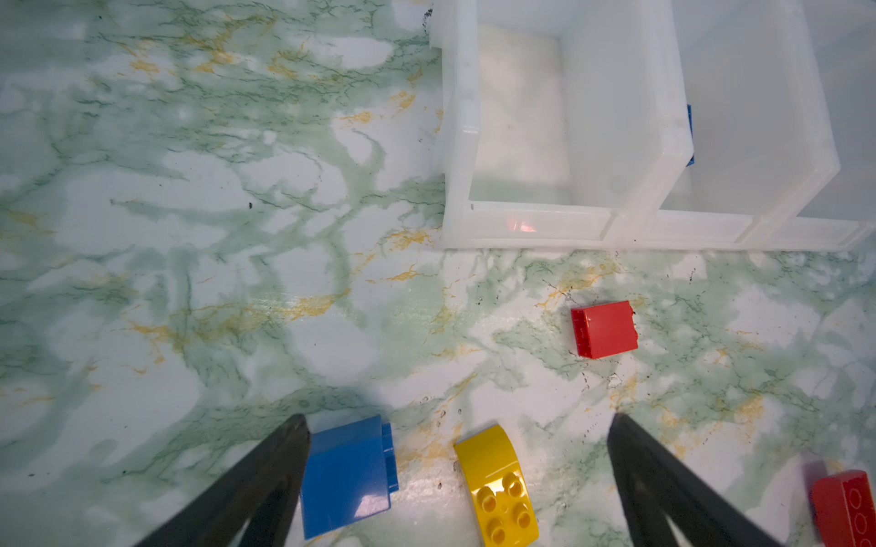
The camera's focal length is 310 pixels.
Q: Exchanging the blue lego @ <348, 474> with the yellow lego @ <497, 483>, does the blue lego @ <348, 474> travel toward the image's right or left side?
A: right
Q: If the arms must not cross, with one working from the image's left and the other from its right, which object goes to the right arm, the blue lego @ <348, 474> or the red lego @ <604, 328>?
A: the red lego
Q: Is a right pan the correct fix for the red lego @ <604, 328> being off-centre?
A: yes
